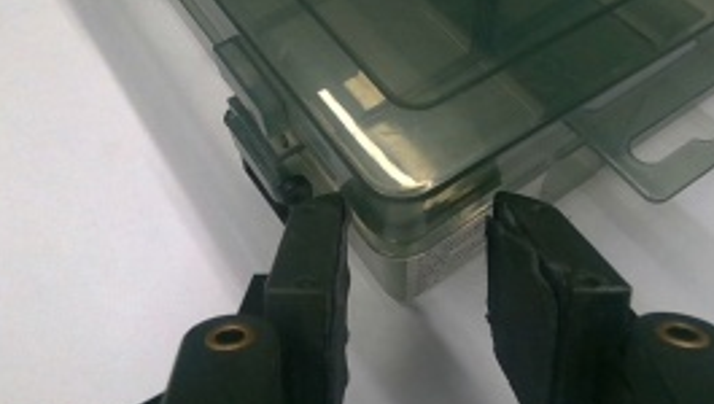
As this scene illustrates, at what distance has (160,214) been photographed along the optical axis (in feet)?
0.48

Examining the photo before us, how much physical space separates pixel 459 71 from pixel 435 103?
0.07 metres

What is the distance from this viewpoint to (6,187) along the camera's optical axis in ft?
0.51

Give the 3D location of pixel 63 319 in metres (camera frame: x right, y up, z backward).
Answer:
(-0.067, -0.027, -0.135)

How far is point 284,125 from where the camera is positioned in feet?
0.30

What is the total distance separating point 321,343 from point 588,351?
3.2 centimetres

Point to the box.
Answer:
(499, 4)

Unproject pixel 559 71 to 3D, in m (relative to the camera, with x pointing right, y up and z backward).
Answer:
(0.034, 0.022, -0.099)

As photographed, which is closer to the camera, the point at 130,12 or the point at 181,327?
the point at 181,327

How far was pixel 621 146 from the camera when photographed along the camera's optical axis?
4.13 inches

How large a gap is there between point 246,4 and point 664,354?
0.272 ft

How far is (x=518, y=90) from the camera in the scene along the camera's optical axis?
0.318 feet

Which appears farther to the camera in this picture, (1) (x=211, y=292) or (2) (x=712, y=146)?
(1) (x=211, y=292)

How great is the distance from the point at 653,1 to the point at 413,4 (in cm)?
8.2

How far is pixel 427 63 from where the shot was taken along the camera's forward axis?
164 mm

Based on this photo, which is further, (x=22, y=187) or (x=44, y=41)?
(x=44, y=41)

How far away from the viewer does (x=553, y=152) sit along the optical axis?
0.09 meters

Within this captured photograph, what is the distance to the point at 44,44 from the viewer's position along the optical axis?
181mm
